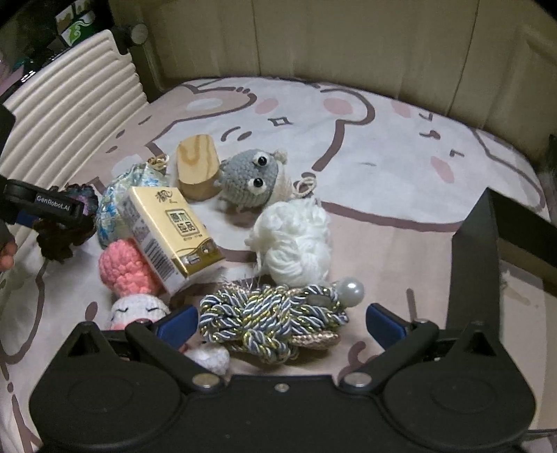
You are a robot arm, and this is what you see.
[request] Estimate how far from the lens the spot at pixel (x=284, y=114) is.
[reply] About 32.6 cm
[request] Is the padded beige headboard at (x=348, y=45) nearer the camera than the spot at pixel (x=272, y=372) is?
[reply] Nope
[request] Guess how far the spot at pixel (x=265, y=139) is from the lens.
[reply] About 29.5 cm
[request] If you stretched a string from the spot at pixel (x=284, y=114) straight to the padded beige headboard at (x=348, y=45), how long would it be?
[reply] About 16.7 cm
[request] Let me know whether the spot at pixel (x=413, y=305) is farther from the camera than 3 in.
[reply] Yep
